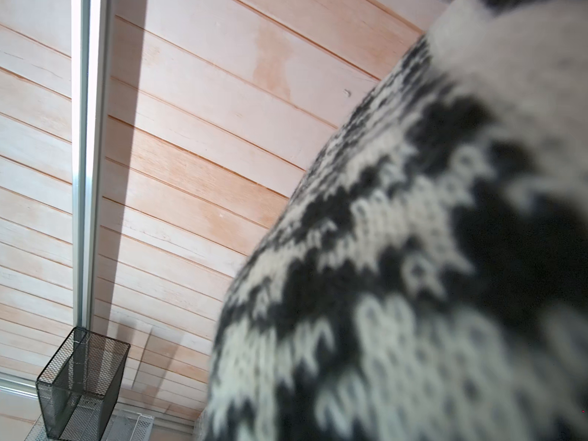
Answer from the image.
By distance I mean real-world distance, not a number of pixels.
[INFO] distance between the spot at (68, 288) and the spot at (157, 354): 278 mm
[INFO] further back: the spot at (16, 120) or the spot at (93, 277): the spot at (93, 277)
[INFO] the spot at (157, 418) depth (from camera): 785 mm
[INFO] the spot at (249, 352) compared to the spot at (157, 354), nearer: the spot at (249, 352)
